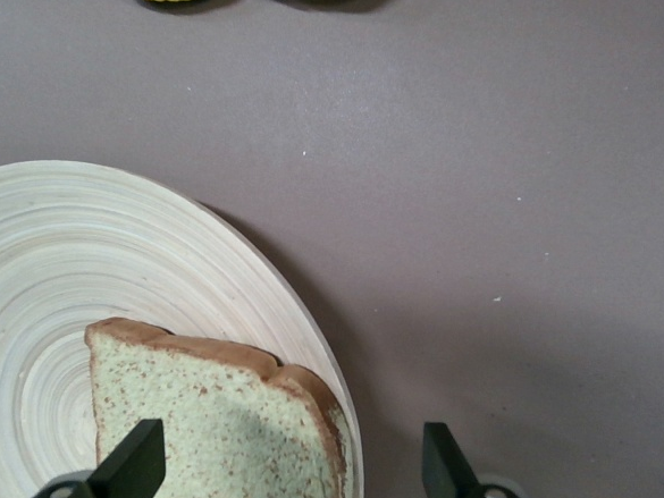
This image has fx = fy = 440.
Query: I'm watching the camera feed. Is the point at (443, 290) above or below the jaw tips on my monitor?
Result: Above.
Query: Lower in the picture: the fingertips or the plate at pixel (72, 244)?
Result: The fingertips.
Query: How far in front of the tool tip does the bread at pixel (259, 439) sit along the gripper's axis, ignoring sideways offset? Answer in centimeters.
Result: 2.0 cm.
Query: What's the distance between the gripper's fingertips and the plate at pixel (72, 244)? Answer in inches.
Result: 6.1 in.
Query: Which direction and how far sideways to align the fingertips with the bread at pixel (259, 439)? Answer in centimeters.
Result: 1.7 cm left.
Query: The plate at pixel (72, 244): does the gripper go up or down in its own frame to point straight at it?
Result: Up.
